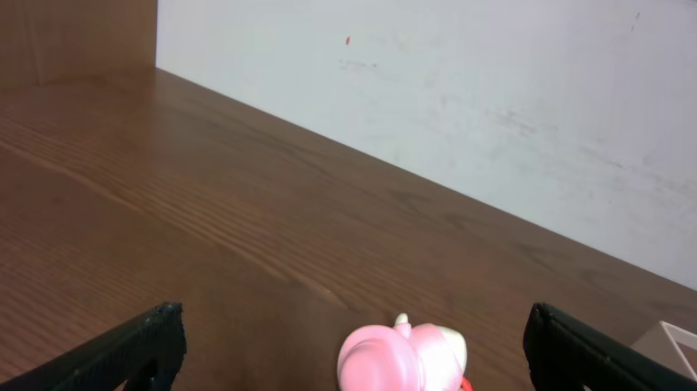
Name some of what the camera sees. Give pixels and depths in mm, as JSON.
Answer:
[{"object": "white wall", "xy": [491, 97], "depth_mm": 545}]

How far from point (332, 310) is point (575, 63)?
0.473 meters

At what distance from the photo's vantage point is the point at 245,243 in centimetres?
36.4

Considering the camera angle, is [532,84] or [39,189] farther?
[532,84]

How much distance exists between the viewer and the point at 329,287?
0.348 m

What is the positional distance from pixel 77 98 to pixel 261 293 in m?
0.432

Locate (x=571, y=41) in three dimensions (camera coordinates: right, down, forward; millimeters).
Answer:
(307, -213, 487)

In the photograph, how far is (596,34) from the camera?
0.475 meters

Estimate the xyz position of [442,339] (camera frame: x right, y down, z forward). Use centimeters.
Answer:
(6.9, 10.6, 26.0)

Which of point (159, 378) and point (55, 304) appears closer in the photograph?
point (159, 378)

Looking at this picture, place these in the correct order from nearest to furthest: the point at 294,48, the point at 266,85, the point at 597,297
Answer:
the point at 597,297
the point at 294,48
the point at 266,85

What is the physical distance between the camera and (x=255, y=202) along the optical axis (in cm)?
42.7

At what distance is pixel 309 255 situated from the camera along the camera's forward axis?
377mm

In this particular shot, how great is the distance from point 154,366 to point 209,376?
0.186m

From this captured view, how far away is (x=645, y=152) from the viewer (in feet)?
1.686

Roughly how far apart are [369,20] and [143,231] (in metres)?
0.438

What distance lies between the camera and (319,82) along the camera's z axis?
61.8 cm

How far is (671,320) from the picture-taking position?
1.573 feet
